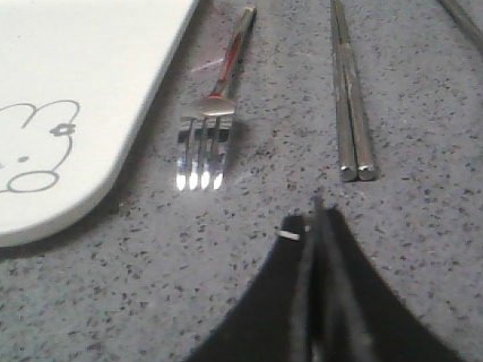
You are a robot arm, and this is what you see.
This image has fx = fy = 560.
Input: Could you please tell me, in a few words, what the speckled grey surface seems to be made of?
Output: Stone, such as granite
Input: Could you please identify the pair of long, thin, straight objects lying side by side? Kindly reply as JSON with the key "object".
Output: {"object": "chopsticks"}
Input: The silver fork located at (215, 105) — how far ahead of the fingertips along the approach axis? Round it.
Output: Around 5 in forward.
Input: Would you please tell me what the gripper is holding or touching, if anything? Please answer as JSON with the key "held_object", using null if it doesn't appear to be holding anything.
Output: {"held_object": null}
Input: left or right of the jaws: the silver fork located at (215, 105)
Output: Confirmed: left.
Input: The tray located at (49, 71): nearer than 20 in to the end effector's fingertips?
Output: yes
